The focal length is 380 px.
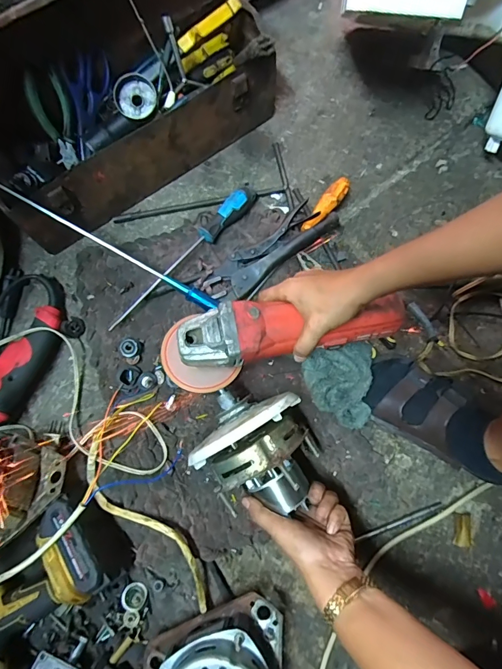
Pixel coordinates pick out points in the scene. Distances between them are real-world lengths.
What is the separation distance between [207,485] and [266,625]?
172 mm

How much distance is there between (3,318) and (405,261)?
0.57m

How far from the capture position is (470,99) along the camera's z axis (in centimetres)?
70.1

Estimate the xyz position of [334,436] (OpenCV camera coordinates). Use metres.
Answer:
(0.118, 0.144, 0.540)

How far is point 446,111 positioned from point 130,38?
0.55 m

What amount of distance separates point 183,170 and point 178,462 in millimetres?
473

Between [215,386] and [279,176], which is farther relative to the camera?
[279,176]

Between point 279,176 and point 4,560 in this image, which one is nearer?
point 4,560

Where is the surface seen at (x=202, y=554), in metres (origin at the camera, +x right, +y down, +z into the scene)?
(-0.062, 0.284, 0.493)

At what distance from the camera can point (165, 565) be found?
19.66 inches

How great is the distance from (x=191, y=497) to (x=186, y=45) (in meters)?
0.65

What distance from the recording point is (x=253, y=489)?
44.2cm

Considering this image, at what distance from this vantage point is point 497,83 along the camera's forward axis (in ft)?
2.31

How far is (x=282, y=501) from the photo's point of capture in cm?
43.4

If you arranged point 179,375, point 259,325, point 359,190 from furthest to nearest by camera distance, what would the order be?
1. point 359,190
2. point 179,375
3. point 259,325

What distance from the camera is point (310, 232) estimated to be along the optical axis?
57.8 centimetres

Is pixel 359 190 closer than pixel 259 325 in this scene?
No

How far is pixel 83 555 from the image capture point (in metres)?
0.43

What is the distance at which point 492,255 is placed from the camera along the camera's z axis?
343mm

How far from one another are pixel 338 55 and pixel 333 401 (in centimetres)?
66.6

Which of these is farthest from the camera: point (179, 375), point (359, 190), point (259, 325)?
point (359, 190)

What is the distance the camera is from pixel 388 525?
0.51m

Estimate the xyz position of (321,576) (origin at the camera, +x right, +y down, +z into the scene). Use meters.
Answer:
(0.068, 0.232, 0.367)
